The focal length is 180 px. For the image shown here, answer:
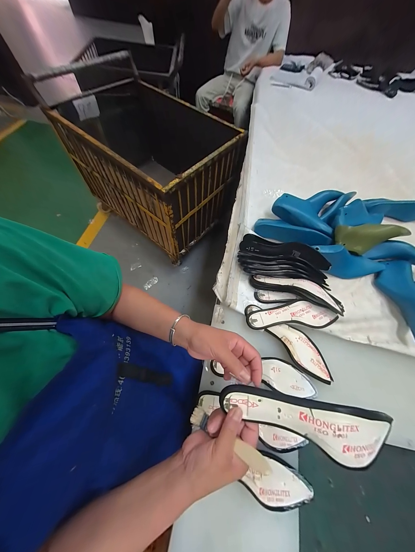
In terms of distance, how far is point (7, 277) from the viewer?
162 mm

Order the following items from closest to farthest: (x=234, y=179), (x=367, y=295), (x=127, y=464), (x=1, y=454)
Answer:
(x=1, y=454) → (x=127, y=464) → (x=367, y=295) → (x=234, y=179)

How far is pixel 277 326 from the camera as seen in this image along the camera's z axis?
492 mm

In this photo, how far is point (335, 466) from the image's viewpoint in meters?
0.434

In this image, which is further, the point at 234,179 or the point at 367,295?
the point at 234,179

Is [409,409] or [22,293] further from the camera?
[409,409]

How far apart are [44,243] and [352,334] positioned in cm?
71.9

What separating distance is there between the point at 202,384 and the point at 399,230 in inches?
30.03

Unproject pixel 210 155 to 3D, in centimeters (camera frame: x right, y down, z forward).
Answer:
(1.7, -63.1, 92.0)

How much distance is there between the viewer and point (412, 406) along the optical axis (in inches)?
17.57

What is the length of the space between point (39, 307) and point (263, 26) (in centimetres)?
237.2

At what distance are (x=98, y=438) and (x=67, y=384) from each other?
4.94 inches

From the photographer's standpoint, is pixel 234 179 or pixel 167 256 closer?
pixel 234 179

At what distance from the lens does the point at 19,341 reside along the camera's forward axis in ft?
0.579

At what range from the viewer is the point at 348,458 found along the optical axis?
225 millimetres

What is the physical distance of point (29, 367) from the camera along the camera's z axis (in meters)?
0.180

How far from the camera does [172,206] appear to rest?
35.04 inches

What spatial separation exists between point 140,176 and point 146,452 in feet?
3.284

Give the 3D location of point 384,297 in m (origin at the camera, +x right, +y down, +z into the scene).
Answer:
(0.582, 0.071, 0.579)

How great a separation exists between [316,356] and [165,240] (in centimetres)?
109.3

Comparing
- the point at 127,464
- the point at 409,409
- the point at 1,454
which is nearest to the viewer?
the point at 1,454

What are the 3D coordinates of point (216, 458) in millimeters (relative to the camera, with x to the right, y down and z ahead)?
(11, 237, 227)

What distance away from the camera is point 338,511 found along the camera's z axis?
39.9 centimetres
